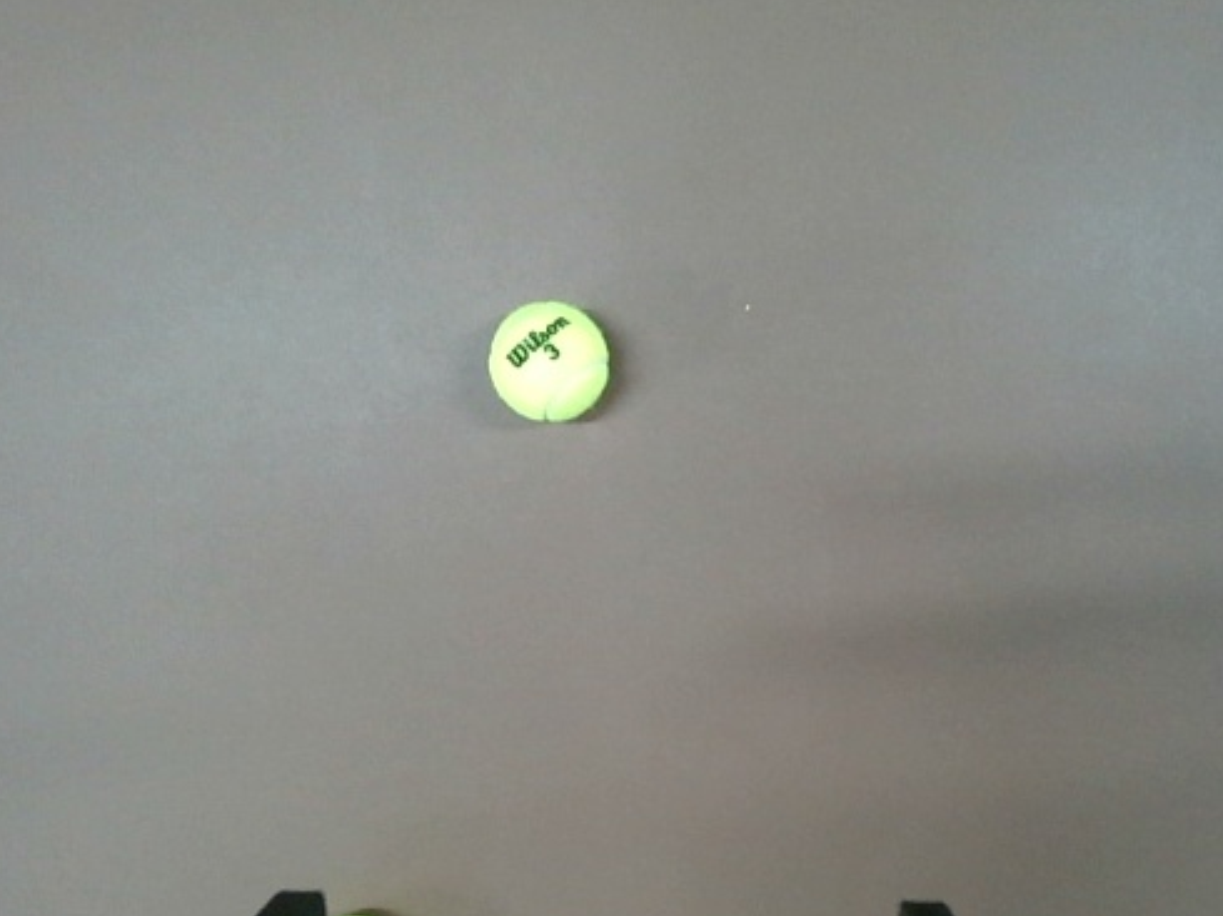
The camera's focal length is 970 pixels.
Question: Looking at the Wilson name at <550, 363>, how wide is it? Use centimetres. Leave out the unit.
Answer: 6.9

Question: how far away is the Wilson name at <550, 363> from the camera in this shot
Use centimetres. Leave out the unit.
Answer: 53.5

